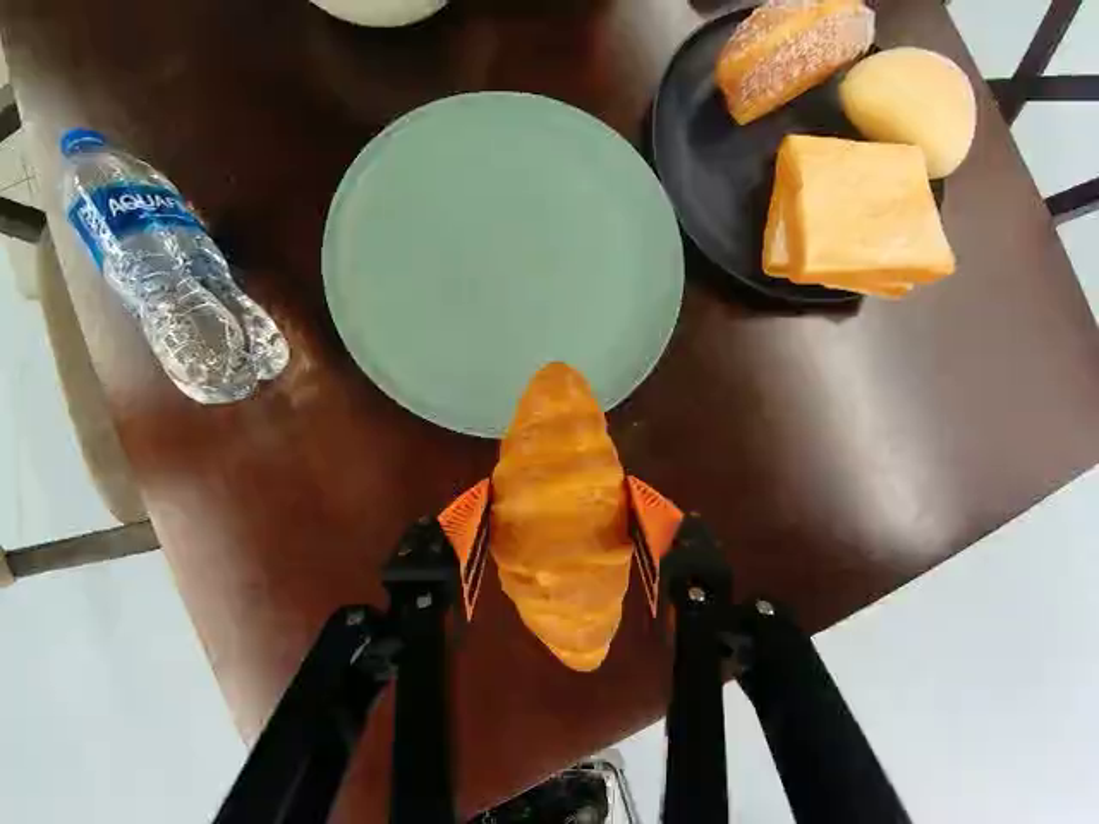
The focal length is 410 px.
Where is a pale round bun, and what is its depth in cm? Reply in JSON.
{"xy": [909, 105], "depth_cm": 29.5}
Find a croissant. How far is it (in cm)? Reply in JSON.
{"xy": [564, 524], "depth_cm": 16.7}
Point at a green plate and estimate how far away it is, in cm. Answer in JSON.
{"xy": [500, 258], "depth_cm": 30.5}
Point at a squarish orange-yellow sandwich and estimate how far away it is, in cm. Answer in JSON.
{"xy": [857, 217], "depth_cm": 28.9}
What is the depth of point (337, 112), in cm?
30.5
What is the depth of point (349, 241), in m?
0.286
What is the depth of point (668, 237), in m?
0.307
